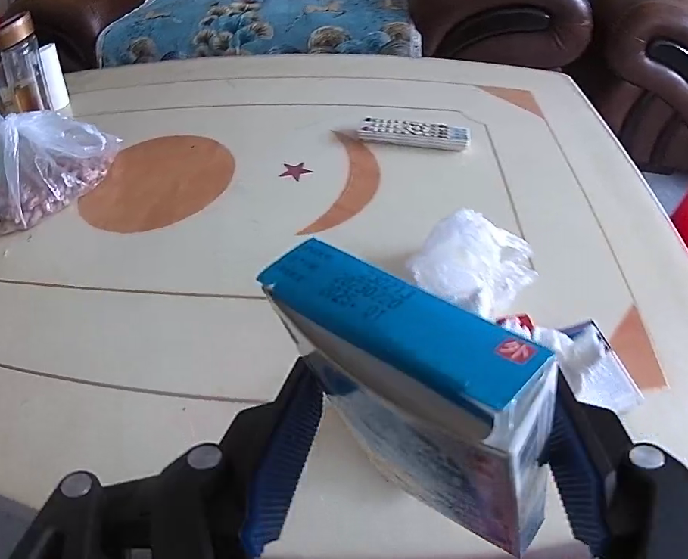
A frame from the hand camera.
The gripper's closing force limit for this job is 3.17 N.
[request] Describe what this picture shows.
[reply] A black gripper holds a blue and white box over a cream table with orange designs, where a remote control, plastic bags and other small items lie, with brown seats behind it.
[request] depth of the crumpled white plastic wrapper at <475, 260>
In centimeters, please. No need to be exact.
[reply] 36cm
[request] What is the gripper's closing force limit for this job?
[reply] The closing force limit is 3.17 N.
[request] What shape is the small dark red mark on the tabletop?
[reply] It is shaped like a five-pointed star.
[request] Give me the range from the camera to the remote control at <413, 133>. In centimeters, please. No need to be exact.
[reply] 56cm
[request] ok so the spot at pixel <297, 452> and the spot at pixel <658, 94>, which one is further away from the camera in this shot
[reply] the spot at pixel <658, 94>
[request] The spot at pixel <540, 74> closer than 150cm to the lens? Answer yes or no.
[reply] yes
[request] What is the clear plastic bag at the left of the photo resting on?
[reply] The clear plastic bag is resting on the table.
